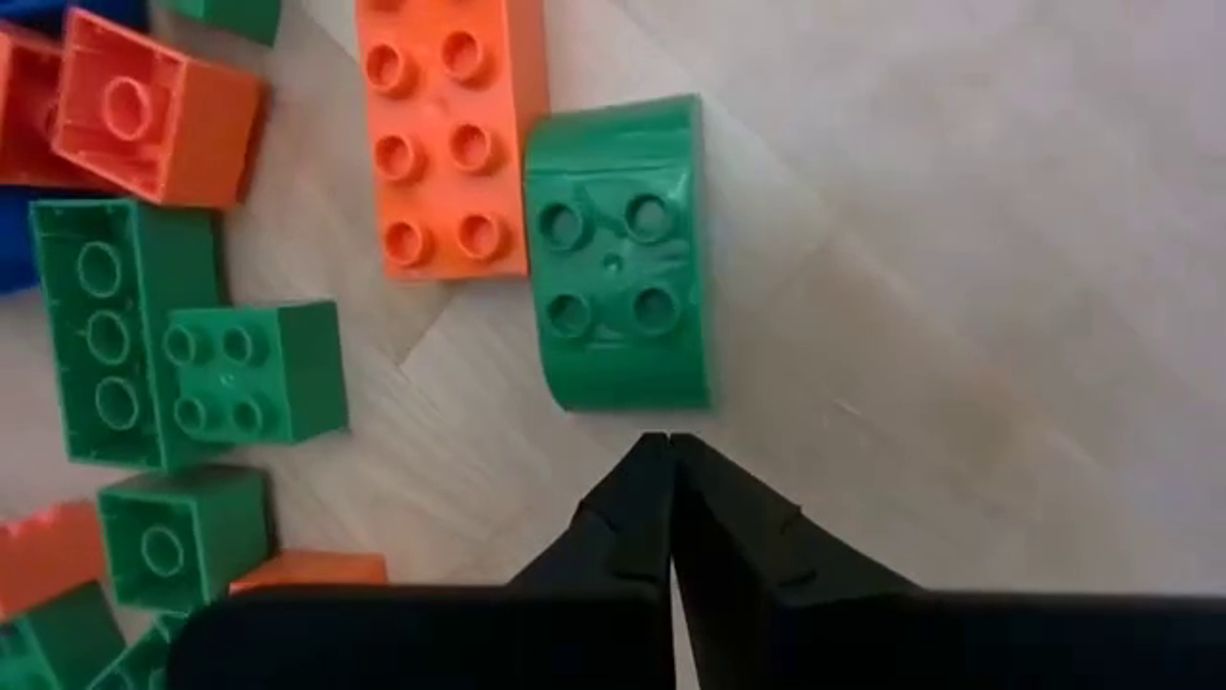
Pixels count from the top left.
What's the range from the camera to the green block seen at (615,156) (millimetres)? The green block seen at (615,156) sits about 118mm away.
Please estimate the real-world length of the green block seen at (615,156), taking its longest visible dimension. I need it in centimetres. I make the green block seen at (615,156) about 6cm.
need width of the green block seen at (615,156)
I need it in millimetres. 33mm wide.
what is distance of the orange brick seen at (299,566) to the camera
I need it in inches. Around 6in.
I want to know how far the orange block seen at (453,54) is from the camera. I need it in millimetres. 118mm.
